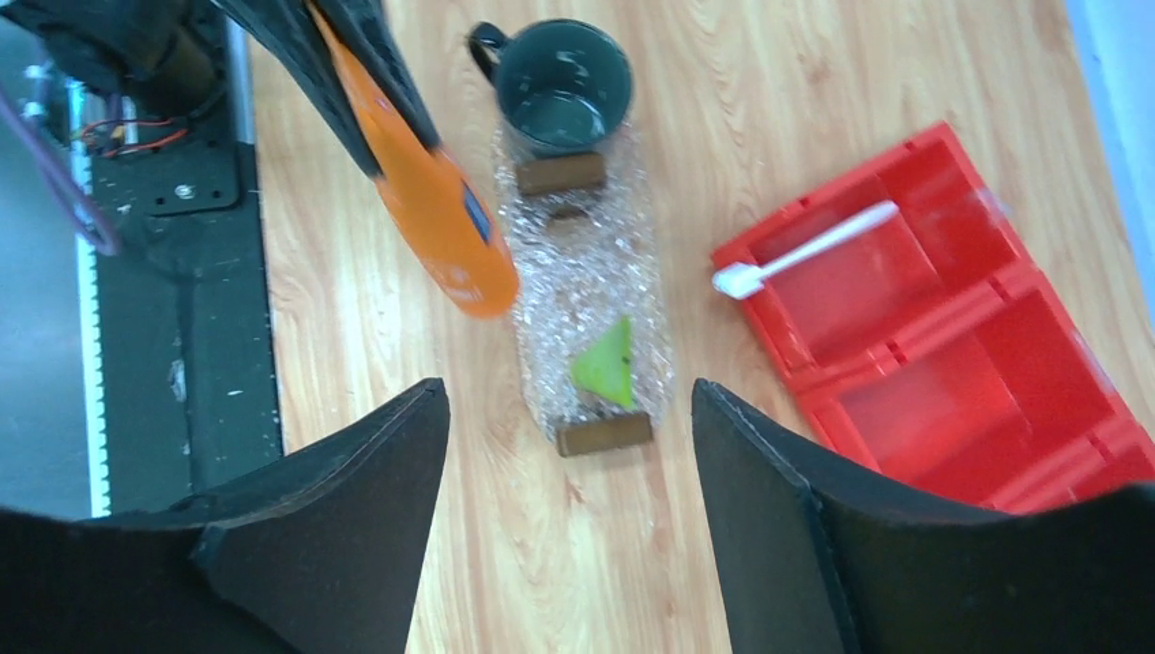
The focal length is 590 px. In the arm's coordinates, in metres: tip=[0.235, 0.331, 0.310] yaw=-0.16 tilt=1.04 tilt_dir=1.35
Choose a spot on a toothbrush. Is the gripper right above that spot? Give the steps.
Toothbrush: at (811, 250)
Going straight down, the gripper lands at: (525, 409)
Gap right in the image ~ 0.207 m
Gap up in the image ~ 0.115 m
Image right, in the arm's axes = (cos(yaw), sin(yaw)) = (cos(-0.16), sin(-0.16)) = (0.987, -0.159)
Image up, in the arm's axes = (-sin(yaw), cos(yaw)) = (0.159, 0.987)
Move = gap right * image right + gap up * image up = 0.207 * (0.987, -0.159) + 0.115 * (0.159, 0.987) = (0.223, 0.081) m
Goal = tip + move = (0.235, 0.331) + (0.223, 0.081) = (0.458, 0.412) m
Distance to move = sqrt(0.223**2 + 0.081**2) = 0.237 m
Lined up (within 0.02 m)? 0.237 >= 0.02, so no
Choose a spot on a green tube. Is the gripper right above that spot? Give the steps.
Green tube: at (606, 365)
Going straight down, the gripper lands at: (525, 409)
Gap right in the image ~ 0.040 m
Gap up in the image ~ 0.022 m
Image right, in the arm's axes = (cos(yaw), sin(yaw)) = (cos(-0.16), sin(-0.16)) = (0.987, -0.159)
Image up, in the arm's axes = (-sin(yaw), cos(yaw)) = (0.159, 0.987)
Move = gap right * image right + gap up * image up = 0.040 * (0.987, -0.159) + 0.022 * (0.159, 0.987) = (0.043, 0.015) m
Goal = tip + move = (0.235, 0.331) + (0.043, 0.015) = (0.278, 0.346) m
Distance to move = sqrt(0.043**2 + 0.015**2) = 0.046 m
Lined up (within 0.02 m)? 0.046 >= 0.02, so no
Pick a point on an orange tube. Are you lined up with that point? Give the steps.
Orange tube: at (441, 230)
Going straight down, the gripper lands at: (525, 409)
Gap right in the image ~ -0.029 m
Gap up in the image ~ 0.044 m
Image right, in the arm's axes = (cos(yaw), sin(yaw)) = (cos(-0.16), sin(-0.16)) = (0.987, -0.159)
Image up, in the arm's axes = (-sin(yaw), cos(yaw)) = (0.159, 0.987)
Move = gap right * image right + gap up * image up = -0.029 * (0.987, -0.159) + 0.044 * (0.159, 0.987) = (-0.022, 0.048) m
Goal = tip + move = (0.235, 0.331) + (-0.022, 0.048) = (0.213, 0.379) m
Distance to move = sqrt((-0.022)**2 + 0.048**2) = 0.053 m
Lined up (within 0.02 m)? 0.053 >= 0.02, so no
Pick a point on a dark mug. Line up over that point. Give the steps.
Dark mug: at (563, 87)
Going straight down, the gripper lands at: (525, 409)
Gap right in the image ~ 0.025 m
Gap up in the image ~ 0.246 m
Image right, in the arm's axes = (cos(yaw), sin(yaw)) = (cos(-0.16), sin(-0.16)) = (0.987, -0.159)
Image up, in the arm's axes = (-sin(yaw), cos(yaw)) = (0.159, 0.987)
Move = gap right * image right + gap up * image up = 0.025 * (0.987, -0.159) + 0.246 * (0.159, 0.987) = (0.064, 0.239) m
Goal = tip + move = (0.235, 0.331) + (0.064, 0.239) = (0.299, 0.570) m
Distance to move = sqrt(0.064**2 + 0.239**2) = 0.247 m
Lined up before the move (within 0.02 m)? 0.247 >= 0.02, so no
